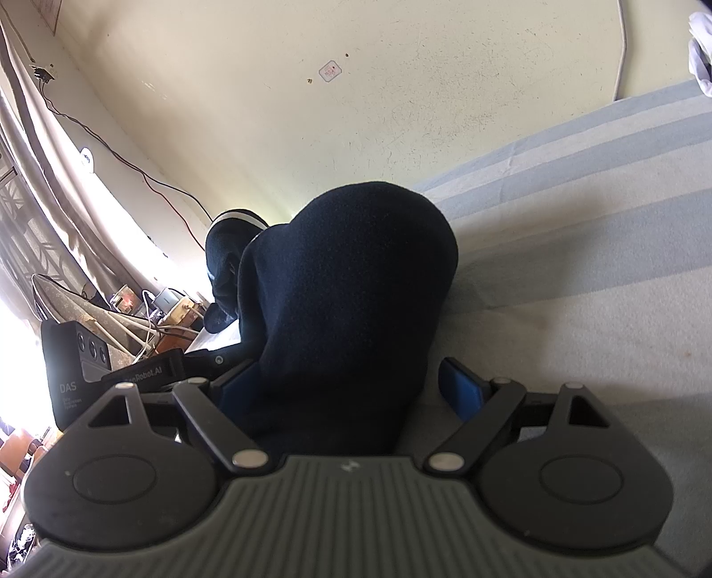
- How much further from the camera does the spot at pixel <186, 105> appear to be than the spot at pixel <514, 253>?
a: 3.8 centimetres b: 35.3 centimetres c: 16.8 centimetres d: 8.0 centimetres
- b
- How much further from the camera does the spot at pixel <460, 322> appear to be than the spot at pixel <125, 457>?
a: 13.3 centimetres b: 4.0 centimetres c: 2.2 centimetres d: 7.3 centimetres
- a
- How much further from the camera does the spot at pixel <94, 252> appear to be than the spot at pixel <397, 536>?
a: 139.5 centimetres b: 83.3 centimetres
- b
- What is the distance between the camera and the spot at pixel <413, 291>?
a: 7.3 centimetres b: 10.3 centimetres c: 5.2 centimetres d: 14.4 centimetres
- d
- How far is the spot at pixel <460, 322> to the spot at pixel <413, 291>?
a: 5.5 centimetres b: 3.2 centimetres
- a
